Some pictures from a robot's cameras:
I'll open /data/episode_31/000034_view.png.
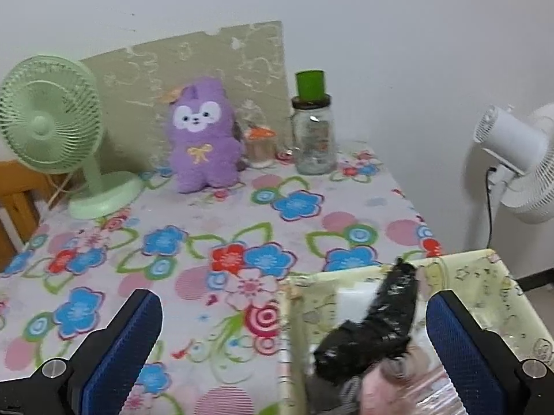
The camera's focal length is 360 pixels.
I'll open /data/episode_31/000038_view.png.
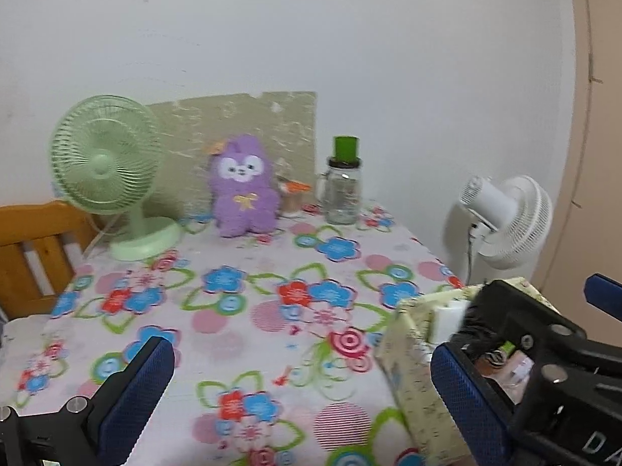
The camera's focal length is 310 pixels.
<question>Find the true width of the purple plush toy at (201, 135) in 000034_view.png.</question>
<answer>About 12.8 cm.</answer>
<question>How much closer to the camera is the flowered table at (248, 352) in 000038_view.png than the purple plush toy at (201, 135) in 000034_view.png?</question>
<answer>26.5 cm.</answer>
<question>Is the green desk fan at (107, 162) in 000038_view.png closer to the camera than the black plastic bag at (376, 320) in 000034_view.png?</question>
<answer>No.</answer>
